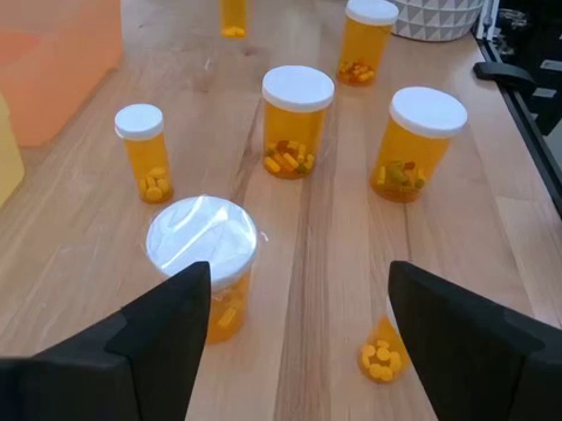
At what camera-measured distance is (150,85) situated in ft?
1.107

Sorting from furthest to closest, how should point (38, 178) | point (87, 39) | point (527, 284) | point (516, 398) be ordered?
point (87, 39)
point (38, 178)
point (527, 284)
point (516, 398)

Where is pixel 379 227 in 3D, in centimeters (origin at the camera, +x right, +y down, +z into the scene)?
(6.4, 1.1, 25.0)

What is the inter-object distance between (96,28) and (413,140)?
268 mm

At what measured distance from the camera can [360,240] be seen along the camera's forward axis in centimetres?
24.1

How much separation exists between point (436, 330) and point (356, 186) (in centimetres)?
19.7

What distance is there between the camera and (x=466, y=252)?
24.2 centimetres

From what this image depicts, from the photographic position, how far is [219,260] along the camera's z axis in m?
0.146

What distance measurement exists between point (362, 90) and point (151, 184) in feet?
0.734

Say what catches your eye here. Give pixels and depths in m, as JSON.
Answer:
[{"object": "medicine bottles", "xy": [297, 123], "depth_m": 0.237}]

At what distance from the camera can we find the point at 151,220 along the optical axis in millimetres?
237

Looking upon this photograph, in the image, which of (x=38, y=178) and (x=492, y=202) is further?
(x=492, y=202)

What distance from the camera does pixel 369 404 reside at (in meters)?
0.177

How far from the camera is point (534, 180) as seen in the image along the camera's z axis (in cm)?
29.5

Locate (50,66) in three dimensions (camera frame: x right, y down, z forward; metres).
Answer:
(-0.162, -0.102, 0.260)

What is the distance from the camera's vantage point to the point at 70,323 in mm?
188

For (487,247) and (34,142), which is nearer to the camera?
(487,247)

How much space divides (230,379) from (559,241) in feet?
0.756
